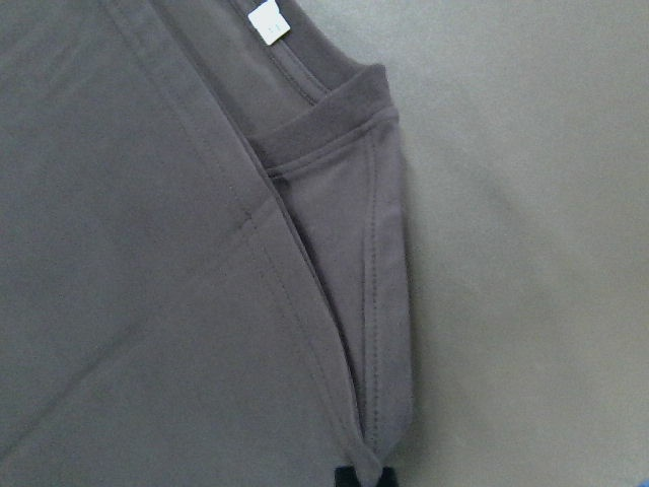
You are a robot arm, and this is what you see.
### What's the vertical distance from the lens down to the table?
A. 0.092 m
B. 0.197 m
B.

